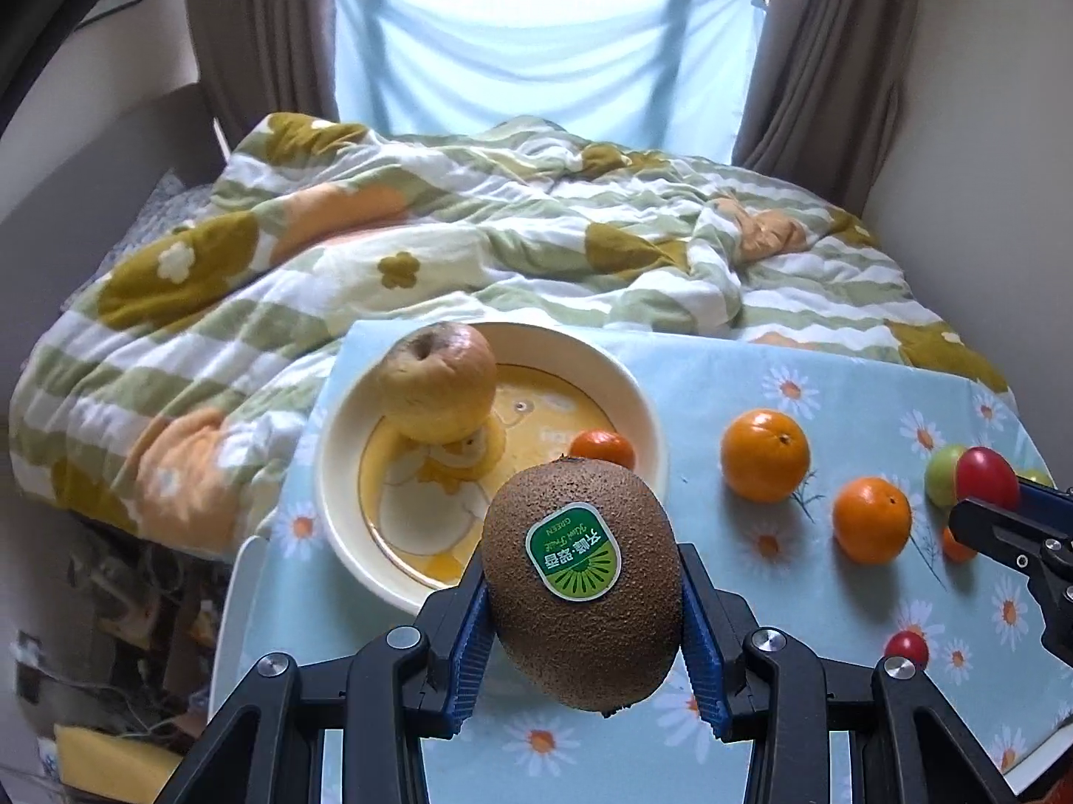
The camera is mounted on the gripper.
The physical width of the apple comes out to 71 mm.
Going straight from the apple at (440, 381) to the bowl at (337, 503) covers 88 mm.
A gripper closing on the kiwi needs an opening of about 44 mm.
